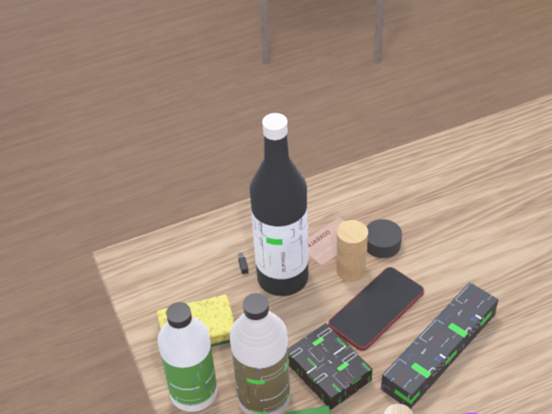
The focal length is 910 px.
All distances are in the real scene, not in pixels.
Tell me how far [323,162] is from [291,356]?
1.640 meters

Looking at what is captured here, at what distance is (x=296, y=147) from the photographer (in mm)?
2858

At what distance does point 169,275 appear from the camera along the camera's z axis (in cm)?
134.9

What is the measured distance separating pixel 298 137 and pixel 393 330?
1671 millimetres

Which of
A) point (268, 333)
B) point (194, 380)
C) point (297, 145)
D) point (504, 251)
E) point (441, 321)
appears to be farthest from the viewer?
point (297, 145)

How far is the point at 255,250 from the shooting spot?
50.24 inches

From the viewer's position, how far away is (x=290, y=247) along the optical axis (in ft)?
4.067

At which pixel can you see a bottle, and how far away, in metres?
(260, 358), 1.077 metres

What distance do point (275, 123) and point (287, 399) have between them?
1.168ft

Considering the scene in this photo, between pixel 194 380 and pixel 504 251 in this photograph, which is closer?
pixel 194 380

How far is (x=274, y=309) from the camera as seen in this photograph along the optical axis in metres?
1.299

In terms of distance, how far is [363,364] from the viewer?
3.919 ft

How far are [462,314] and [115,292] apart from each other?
0.496 metres

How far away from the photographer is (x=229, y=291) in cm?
132.4

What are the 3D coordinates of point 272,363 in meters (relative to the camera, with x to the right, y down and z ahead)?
(-0.004, 0.187, 1.092)

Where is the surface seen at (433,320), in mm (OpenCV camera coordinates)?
(211, 153, 1230)

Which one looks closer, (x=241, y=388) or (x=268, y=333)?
(x=268, y=333)

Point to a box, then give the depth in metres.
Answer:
[328, 365], 1.195 metres

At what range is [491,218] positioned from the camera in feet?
4.597
